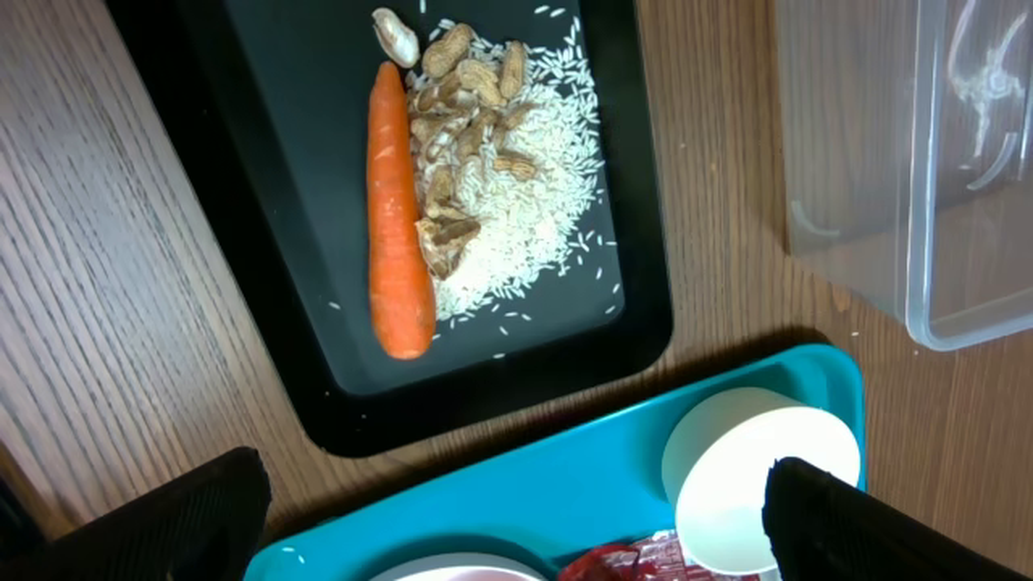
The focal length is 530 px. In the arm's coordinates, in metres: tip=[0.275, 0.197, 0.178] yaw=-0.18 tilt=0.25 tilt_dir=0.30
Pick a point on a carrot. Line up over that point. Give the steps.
Carrot: at (399, 276)
Going straight down, the gripper lands at: (441, 250)
Gap right in the image ≈ -0.020 m
Gap up in the image ≈ -0.011 m
Image right, in the arm's axes = (cos(yaw), sin(yaw)) = (cos(-0.18), sin(-0.18)) = (0.984, -0.179)
Image up, in the arm's axes = (-sin(yaw), cos(yaw)) = (0.179, 0.984)
Move = gap right * image right + gap up * image up = -0.020 * (0.984, -0.179) + (-0.011) * (0.179, 0.984) = (-0.022, -0.007) m
New position = tip + move = (0.275, 0.197) + (-0.022, -0.007) = (0.253, 0.190) m
Distance to move = sqrt((-0.022)^2 + (-0.007)^2) = 0.023 m
Lined up before moving (within 0.02 m)? 0.023 >= 0.02, so no
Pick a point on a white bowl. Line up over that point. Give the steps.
White bowl: at (751, 428)
Going straight down, the gripper lands at: (441, 250)
Gap right in the image ≈ 0.167 m
Gap up in the image ≈ -0.107 m
Image right, in the arm's axes = (cos(yaw), sin(yaw)) = (cos(-0.18), sin(-0.18)) = (0.984, -0.179)
Image up, in the arm's axes = (-sin(yaw), cos(yaw)) = (0.179, 0.984)
Move = gap right * image right + gap up * image up = 0.167 * (0.984, -0.179) + (-0.107) * (0.179, 0.984) = (0.145, -0.135) m
New position = tip + move = (0.275, 0.197) + (0.145, -0.135) = (0.420, 0.062) m
Distance to move = sqrt(0.145^2 + (-0.135)^2) = 0.198 m
Lined up before moving (within 0.02 m)? 0.198 >= 0.02, so no
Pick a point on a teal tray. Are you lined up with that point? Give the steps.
Teal tray: at (560, 497)
Going straight down, the gripper lands at: (441, 250)
Gap right in the image ≈ 0.072 m
Gap up in the image ≈ -0.177 m
Image right, in the arm's axes = (cos(yaw), sin(yaw)) = (cos(-0.18), sin(-0.18)) = (0.984, -0.179)
Image up, in the arm's axes = (-sin(yaw), cos(yaw)) = (0.179, 0.984)
Move = gap right * image right + gap up * image up = 0.072 * (0.984, -0.179) + (-0.177) * (0.179, 0.984) = (0.039, -0.187) m
New position = tip + move = (0.275, 0.197) + (0.039, -0.187) = (0.314, 0.010) m
Distance to move = sqrt(0.039^2 + (-0.187)^2) = 0.191 m
Lined up (within 0.02 m)? 0.191 >= 0.02, so no
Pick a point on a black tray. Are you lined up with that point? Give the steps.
Black tray: at (255, 65)
Going straight down, the gripper lands at: (441, 250)
Gap right in the image ≈ -0.075 m
Gap up in the image ≈ 0.080 m
Image right, in the arm's axes = (cos(yaw), sin(yaw)) = (cos(-0.18), sin(-0.18)) = (0.984, -0.179)
Image up, in the arm's axes = (-sin(yaw), cos(yaw)) = (0.179, 0.984)
Move = gap right * image right + gap up * image up = -0.075 * (0.984, -0.179) + 0.080 * (0.179, 0.984) = (-0.059, 0.092) m
New position = tip + move = (0.275, 0.197) + (-0.059, 0.092) = (0.216, 0.289) m
Distance to move = sqrt((-0.059)^2 + 0.092^2) = 0.109 m
Lined up (within 0.02 m)? 0.109 >= 0.02, so no
